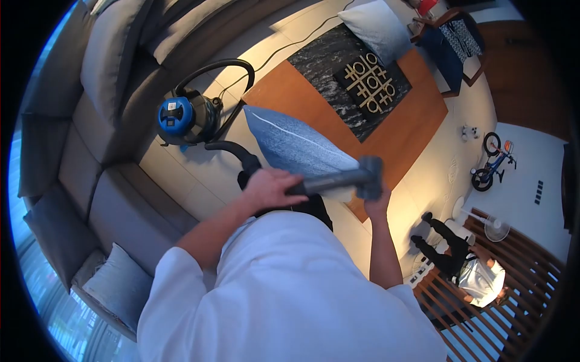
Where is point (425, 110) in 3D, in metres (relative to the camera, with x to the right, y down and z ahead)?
(0.905, -0.525, 0.956)

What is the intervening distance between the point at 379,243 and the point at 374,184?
6.02 inches

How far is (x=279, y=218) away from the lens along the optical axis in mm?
388

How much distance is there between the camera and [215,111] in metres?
1.032

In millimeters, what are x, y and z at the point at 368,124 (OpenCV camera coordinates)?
(426, -352, 950)

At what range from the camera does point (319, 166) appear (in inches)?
20.63

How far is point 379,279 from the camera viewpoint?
37.8 centimetres

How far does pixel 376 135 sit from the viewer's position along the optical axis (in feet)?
3.163

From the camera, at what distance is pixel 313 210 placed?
66.0 centimetres

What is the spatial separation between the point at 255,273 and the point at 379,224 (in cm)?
34.6

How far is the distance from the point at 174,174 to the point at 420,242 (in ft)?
8.820

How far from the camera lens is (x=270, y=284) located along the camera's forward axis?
0.688 feet

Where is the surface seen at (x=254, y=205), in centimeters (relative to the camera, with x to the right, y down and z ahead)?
(-9.0, 4.3, 42.1)

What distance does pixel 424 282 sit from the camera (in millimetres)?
2039

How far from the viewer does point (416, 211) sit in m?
1.812

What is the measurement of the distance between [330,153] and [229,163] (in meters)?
0.915
